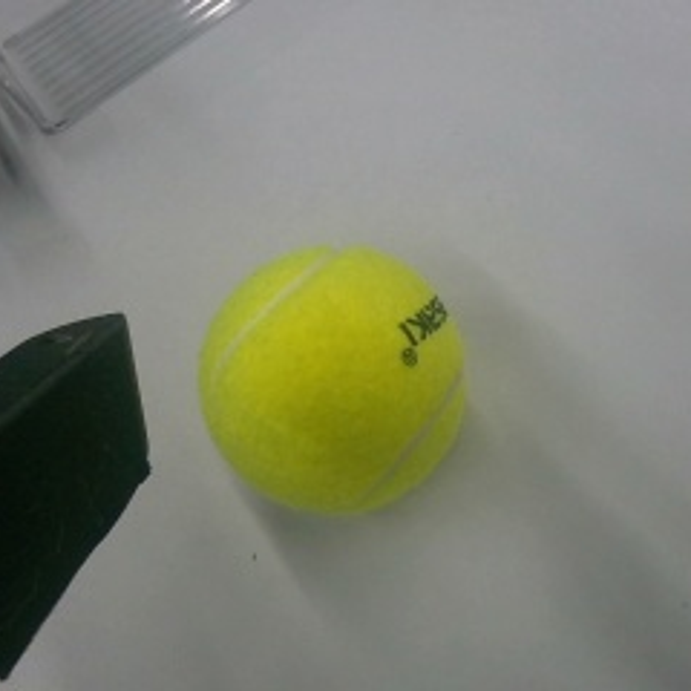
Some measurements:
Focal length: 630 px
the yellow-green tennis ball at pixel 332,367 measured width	6.0 centimeters.
